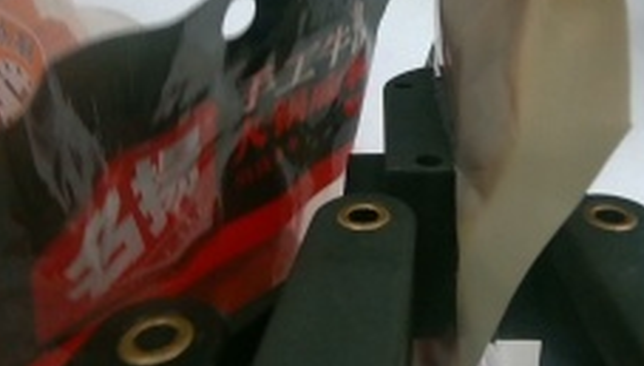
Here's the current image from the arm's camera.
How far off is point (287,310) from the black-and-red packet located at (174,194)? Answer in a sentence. The Euclidean distance from the black-and-red packet located at (174,194) to point (287,310) measures 5.7 cm.
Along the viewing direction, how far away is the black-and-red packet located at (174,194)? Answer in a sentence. The distance from the camera to the black-and-red packet located at (174,194) comes out to 11.4 cm.
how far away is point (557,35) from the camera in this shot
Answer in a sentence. Point (557,35) lies at roughly 6.4 cm from the camera.
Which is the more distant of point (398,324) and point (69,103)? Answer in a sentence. When point (398,324) and point (69,103) are compared by camera distance, the farther is point (69,103).
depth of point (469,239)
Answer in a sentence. The photo places point (469,239) at a depth of 7.7 cm.
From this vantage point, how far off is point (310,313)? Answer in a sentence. Looking through the camera, point (310,313) is about 6.3 cm away.
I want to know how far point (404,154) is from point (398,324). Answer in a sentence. Point (404,154) and point (398,324) are 3.3 cm apart.
